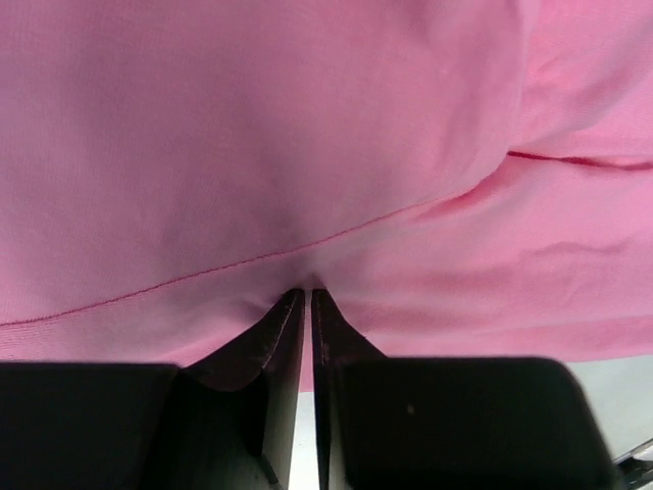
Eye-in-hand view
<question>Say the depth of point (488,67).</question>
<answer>Estimated at 10.7 cm.</answer>
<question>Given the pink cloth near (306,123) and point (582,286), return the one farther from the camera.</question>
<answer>Point (582,286), I'd say.</answer>
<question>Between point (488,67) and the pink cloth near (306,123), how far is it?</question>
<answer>I'd say 5.2 cm.</answer>
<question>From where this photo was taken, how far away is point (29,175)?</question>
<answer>I'd say 9.9 cm.</answer>
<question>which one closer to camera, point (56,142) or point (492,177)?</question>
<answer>Point (56,142) is the nearer one.</answer>
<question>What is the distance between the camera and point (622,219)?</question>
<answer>15.1 cm or so.</answer>
